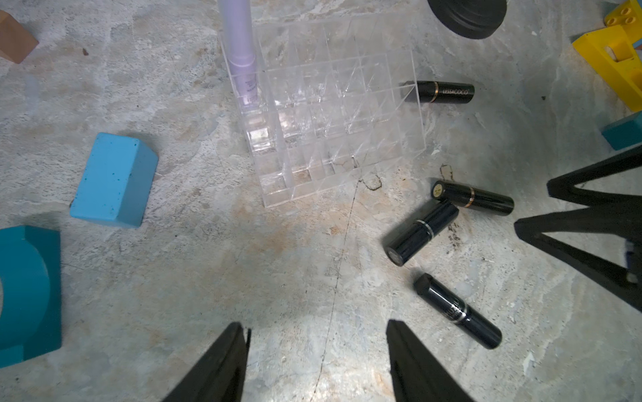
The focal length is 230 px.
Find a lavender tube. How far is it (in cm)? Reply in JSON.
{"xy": [240, 53], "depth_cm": 13.7}
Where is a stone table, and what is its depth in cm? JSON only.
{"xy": [277, 278], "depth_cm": 18.3}
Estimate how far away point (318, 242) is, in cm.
19.6
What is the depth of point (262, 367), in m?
0.17
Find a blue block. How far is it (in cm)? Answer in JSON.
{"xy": [114, 180], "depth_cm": 15.0}
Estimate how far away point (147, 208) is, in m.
0.18
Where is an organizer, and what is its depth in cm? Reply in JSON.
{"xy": [334, 115], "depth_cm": 22.8}
